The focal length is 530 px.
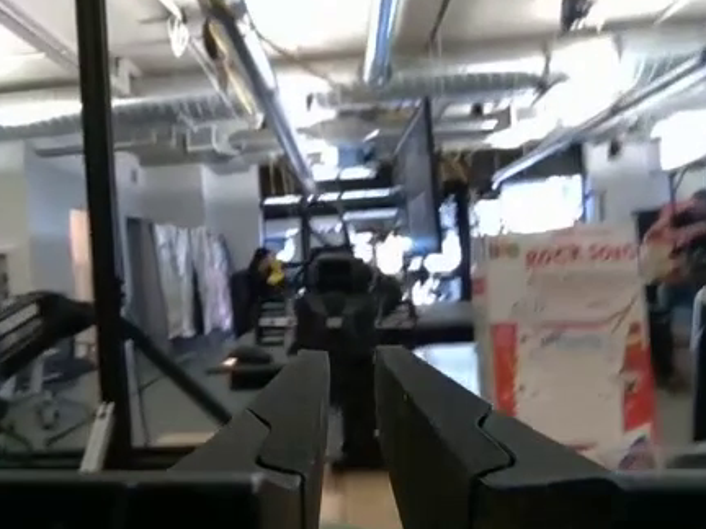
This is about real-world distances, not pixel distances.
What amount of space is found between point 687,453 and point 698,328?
3.847 ft

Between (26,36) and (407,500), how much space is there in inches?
172.37

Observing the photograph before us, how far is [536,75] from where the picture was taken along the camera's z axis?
4.779m

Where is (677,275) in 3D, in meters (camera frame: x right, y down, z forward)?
(2.720, 0.091, 4.691)

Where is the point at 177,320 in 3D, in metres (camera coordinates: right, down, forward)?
(-1.924, 0.615, 5.631)

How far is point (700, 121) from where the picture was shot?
16.647 feet

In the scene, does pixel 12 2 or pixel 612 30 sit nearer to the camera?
pixel 12 2

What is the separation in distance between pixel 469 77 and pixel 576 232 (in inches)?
177.22

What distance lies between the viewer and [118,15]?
371.1cm

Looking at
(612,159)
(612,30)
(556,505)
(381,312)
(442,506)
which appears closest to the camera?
(556,505)

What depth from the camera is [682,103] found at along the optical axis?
5111 mm

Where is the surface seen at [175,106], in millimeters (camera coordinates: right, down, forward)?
(-1625, -1442, 4717)

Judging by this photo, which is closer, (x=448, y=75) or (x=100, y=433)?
(x=100, y=433)

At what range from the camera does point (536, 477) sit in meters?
0.058

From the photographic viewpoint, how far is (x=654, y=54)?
4.407m

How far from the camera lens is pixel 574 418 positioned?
0.639 metres

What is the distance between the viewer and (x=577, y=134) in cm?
530.3

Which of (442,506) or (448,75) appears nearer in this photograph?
(442,506)

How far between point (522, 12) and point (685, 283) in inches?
101.71

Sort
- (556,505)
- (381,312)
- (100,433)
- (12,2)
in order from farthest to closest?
(12,2)
(100,433)
(381,312)
(556,505)

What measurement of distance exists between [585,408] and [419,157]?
818mm

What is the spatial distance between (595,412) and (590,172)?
16.977 feet

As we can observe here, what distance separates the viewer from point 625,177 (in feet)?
17.176
